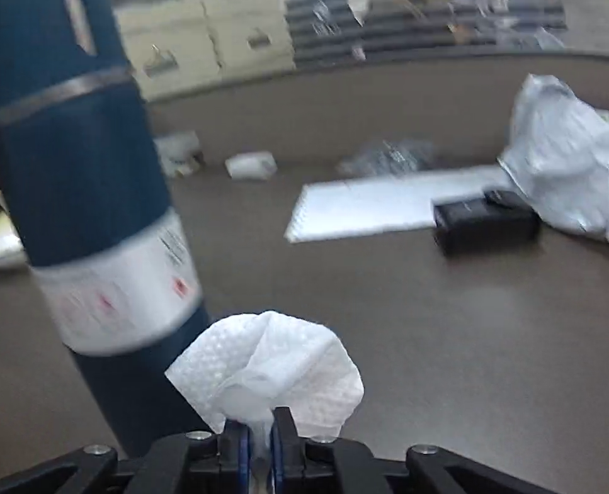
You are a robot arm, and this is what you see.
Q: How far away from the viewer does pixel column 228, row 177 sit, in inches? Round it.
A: I'd estimate 24 in.
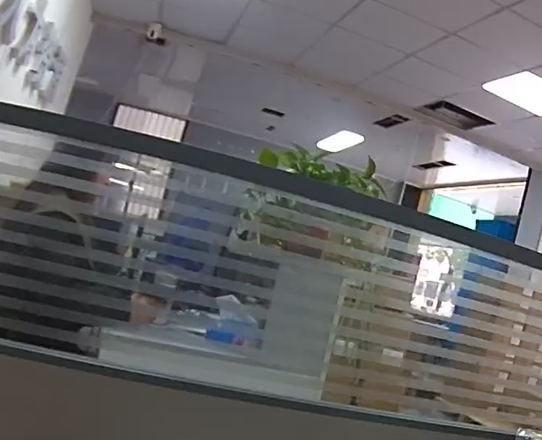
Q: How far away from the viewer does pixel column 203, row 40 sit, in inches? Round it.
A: I'd estimate 182 in.
